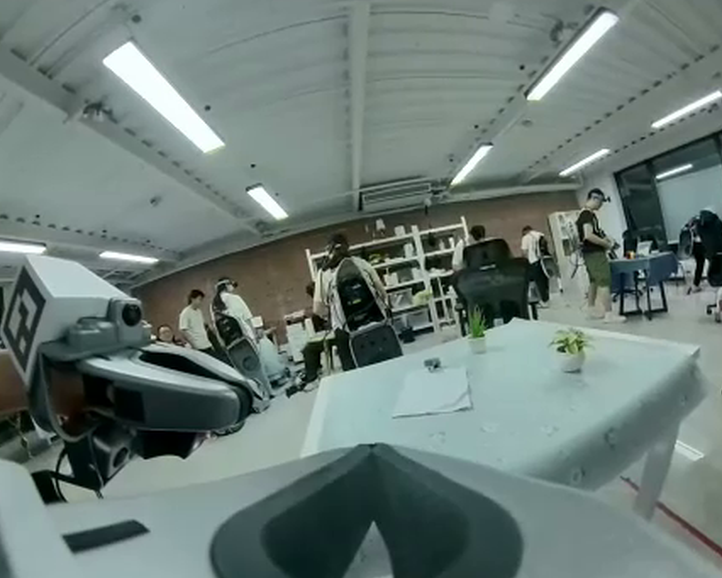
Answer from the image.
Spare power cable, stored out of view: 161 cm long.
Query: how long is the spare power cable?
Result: 161 cm
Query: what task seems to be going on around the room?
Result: Several people wearing head and back gear seem to be running or testing equipment at workstations.
Query: Please identify which of pixel (200,183) and the paper near (434,390) is nearest the camera.
Result: The paper near (434,390).
Query: If you measured straight from the paper near (434,390) to pixel (222,121) with a ruler, what would you get? Measure in metres.
Result: 2.87 m.
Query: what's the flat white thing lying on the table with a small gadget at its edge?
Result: a sheet of paper
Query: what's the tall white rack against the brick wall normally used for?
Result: storing things on shelves
Query: Work out which of pixel (222,121) and pixel (431,321) is closer to the camera.
Result: Pixel (222,121).
Query: Tell me how far into the scene pixel (300,156) sits, measured from the camera. Measure in metres.
Result: 3.19 m.
